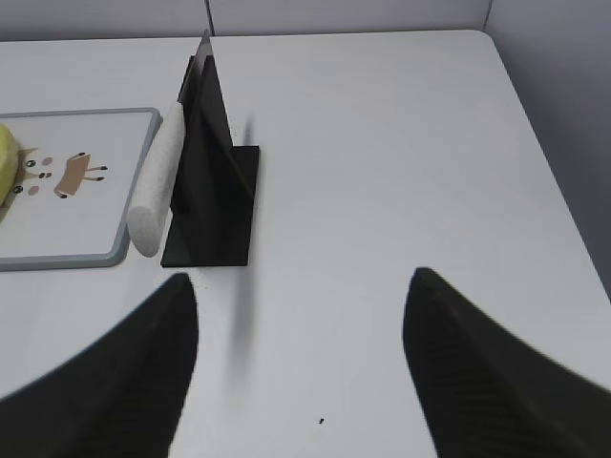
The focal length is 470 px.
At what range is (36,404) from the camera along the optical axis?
2.64 inches

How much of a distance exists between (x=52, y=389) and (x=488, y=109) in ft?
1.82

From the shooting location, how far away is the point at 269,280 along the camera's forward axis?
1.353ft

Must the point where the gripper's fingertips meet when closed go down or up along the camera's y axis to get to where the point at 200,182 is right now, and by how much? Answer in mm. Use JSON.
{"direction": "up", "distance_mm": 49}

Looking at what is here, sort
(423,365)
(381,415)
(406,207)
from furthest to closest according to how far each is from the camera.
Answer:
(406,207) → (381,415) → (423,365)

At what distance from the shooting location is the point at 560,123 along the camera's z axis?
58.4cm

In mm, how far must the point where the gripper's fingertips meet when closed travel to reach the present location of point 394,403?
258

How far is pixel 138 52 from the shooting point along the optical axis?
0.65m

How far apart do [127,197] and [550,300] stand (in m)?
0.40

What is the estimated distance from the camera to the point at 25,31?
69.3 centimetres

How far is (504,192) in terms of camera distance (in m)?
0.47

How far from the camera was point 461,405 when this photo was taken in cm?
8.6

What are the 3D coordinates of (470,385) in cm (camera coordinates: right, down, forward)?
(2.8, 3.0, 8.2)

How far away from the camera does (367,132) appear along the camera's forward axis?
0.53 m

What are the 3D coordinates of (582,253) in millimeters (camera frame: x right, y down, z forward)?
(244, 37, 418)

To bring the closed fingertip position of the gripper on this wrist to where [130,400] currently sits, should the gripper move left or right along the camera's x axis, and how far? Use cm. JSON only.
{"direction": "left", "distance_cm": 2.8}

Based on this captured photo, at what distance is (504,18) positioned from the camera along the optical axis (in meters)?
0.62

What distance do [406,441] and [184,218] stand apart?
0.748ft

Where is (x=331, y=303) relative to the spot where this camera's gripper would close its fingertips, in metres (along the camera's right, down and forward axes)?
(0.022, 0.053, 0.275)

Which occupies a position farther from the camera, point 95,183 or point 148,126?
point 148,126

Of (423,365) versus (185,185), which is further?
(185,185)

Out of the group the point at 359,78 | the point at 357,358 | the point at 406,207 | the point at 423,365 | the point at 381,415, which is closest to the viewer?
the point at 423,365

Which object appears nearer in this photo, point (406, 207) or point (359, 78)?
point (406, 207)

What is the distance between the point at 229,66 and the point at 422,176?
0.995 ft

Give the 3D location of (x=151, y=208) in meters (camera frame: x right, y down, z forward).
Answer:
(-0.091, -0.002, 0.274)

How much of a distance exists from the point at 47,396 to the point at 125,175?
0.46 meters

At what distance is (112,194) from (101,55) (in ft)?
0.89
